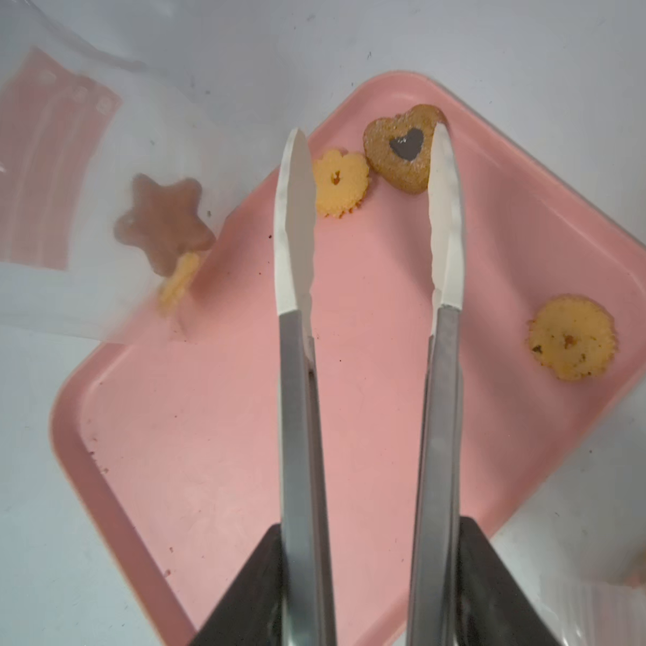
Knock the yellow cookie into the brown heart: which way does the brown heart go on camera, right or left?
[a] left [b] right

[b]

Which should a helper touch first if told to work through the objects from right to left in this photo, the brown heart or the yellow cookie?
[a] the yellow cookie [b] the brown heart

[b]

